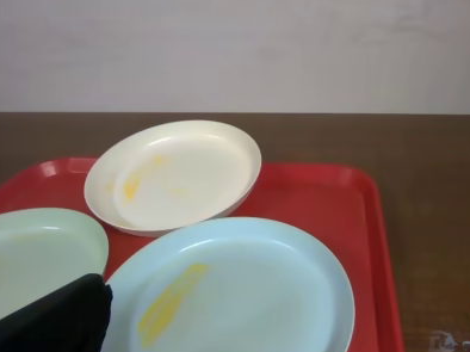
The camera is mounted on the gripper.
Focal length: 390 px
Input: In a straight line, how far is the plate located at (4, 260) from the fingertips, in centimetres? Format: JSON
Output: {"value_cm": 36.0}
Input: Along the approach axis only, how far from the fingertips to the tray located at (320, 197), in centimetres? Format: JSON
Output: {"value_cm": 29.1}
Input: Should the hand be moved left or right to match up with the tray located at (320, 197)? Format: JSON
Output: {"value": "right"}
